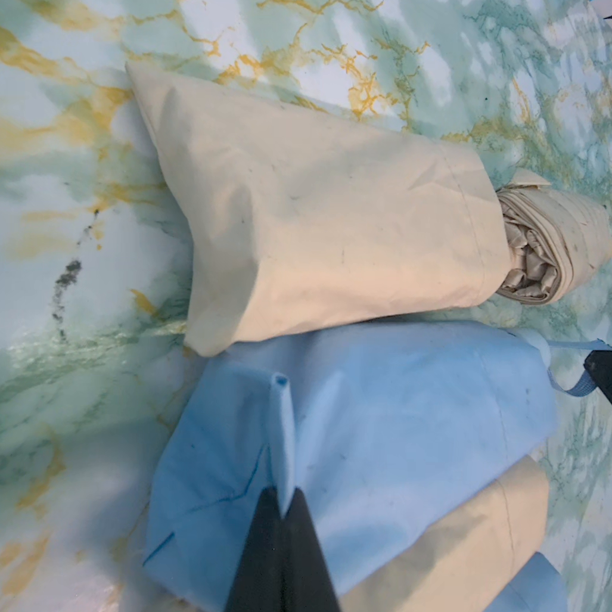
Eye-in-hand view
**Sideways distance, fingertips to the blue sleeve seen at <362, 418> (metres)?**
It comes to 0.026 metres right.

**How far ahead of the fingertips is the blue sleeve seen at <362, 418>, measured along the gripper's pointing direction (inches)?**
Looks like 0.9 inches.

